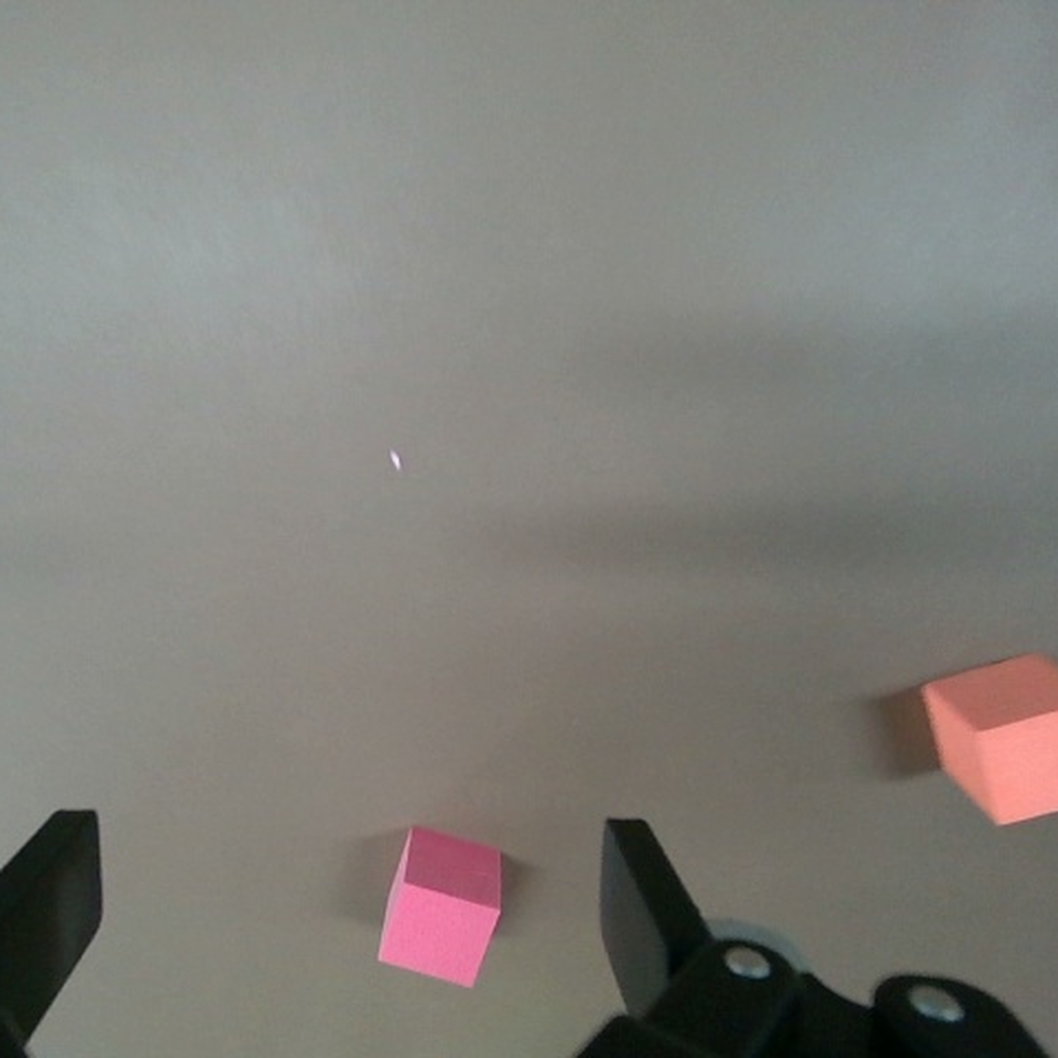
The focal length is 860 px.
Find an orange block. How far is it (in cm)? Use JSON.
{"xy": [1019, 735], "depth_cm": 43.7}
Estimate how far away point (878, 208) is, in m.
0.429
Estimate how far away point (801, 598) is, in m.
0.488
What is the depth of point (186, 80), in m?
0.437
